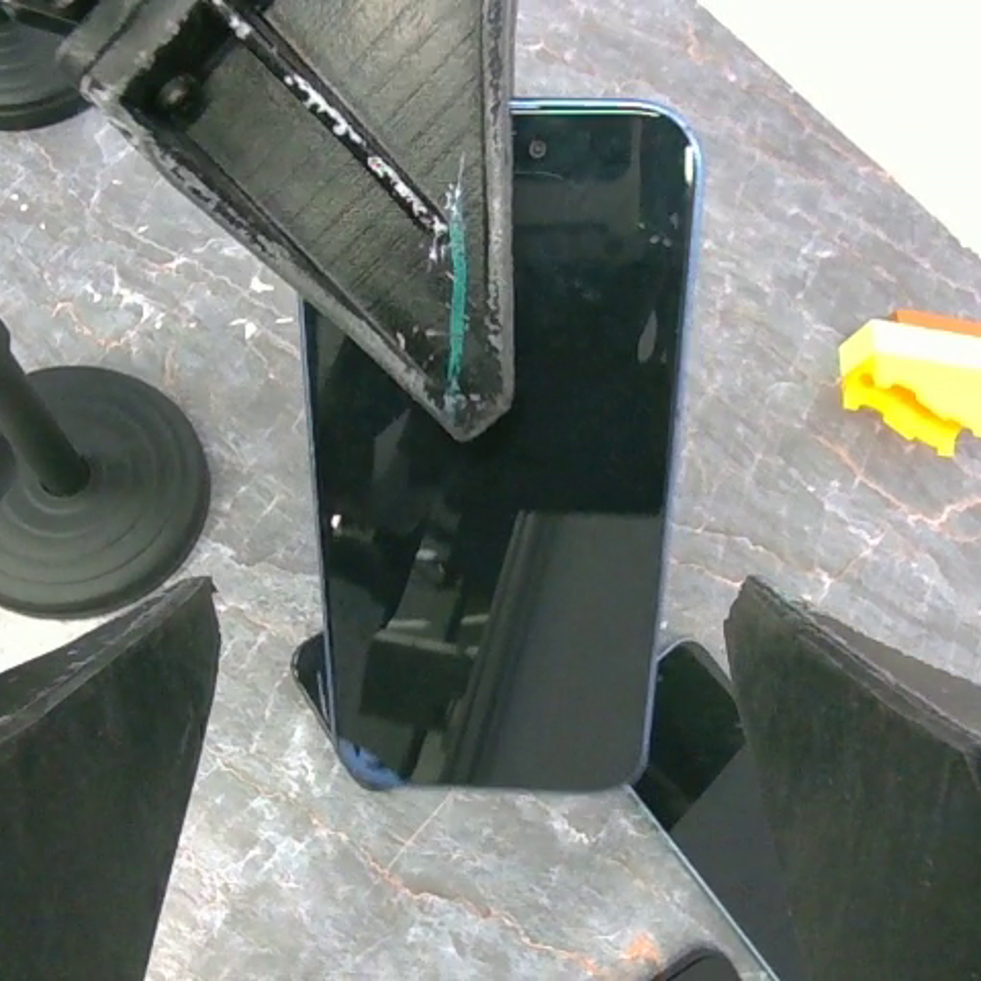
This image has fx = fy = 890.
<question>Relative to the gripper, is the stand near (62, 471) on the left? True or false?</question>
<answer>True</answer>
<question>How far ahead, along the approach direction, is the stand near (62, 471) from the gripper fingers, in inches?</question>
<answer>Roughly 5.8 in</answer>
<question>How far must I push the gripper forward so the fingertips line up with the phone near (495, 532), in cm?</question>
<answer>Roughly 2.3 cm</answer>
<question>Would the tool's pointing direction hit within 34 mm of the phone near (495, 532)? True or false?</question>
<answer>True</answer>
